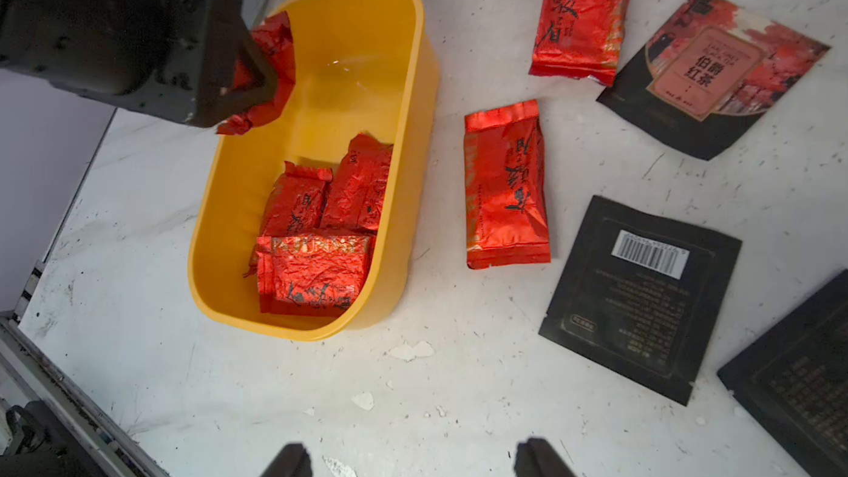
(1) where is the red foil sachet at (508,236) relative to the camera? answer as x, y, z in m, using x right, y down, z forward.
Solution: (0.063, 0.004, 0.263)
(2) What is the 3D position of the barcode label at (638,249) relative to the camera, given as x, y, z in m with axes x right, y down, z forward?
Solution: (0.132, 0.011, 0.236)
